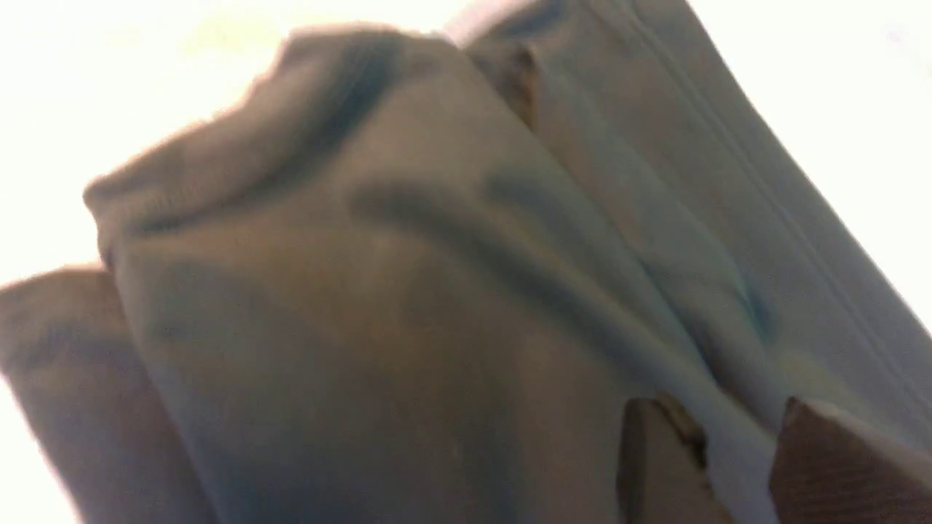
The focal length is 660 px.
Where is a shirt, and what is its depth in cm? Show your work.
Location: (408, 306)
Opposite edges: (104, 261), (871, 261)
Apparent size = 871 - 104 = 767 px
True size ≈ 25.2 cm
Distance = focal length × true size / apparent size = 660 × 25.2 / 767 = 21.7 cm
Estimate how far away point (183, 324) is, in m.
0.213
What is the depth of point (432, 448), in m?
0.208
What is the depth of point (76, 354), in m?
0.215
